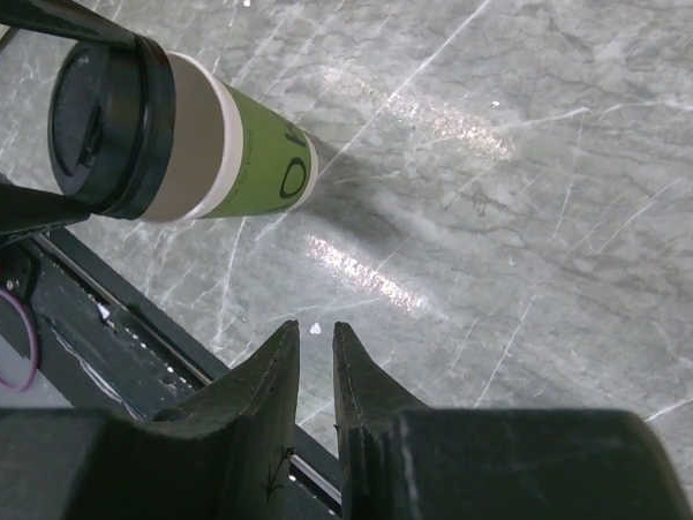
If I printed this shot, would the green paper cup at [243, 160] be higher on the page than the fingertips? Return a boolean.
true
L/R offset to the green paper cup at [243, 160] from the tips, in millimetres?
left 40 mm
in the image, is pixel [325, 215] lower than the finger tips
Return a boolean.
false
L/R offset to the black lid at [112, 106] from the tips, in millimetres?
left 84 mm
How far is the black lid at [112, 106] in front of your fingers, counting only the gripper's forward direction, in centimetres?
roughly 8.6 cm
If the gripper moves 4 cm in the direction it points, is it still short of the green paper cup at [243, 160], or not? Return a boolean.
true
